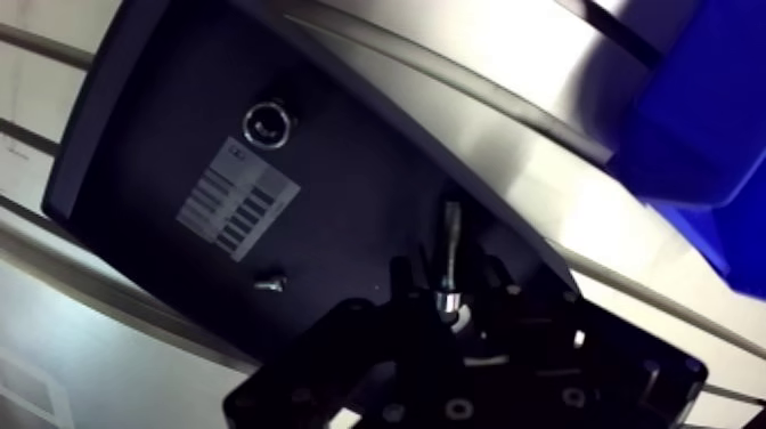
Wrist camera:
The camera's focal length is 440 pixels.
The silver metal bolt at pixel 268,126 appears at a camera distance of 15.6 cm.
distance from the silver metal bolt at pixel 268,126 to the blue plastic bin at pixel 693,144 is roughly 15.1 cm
